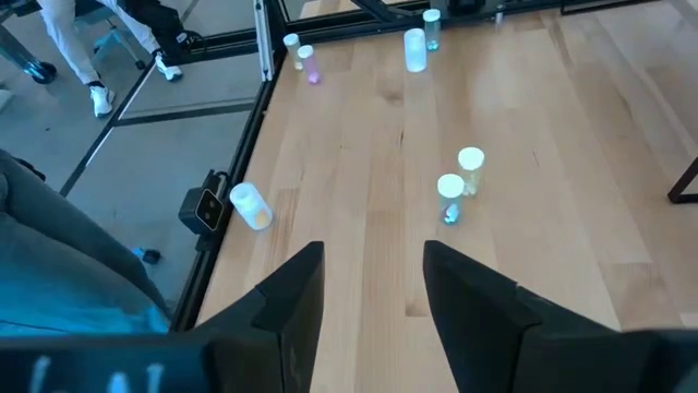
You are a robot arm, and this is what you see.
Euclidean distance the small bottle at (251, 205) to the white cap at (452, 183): 9.2 inches
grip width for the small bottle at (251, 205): 1.2 inches
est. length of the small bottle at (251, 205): 2.6 inches
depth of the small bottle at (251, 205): 16.8 inches
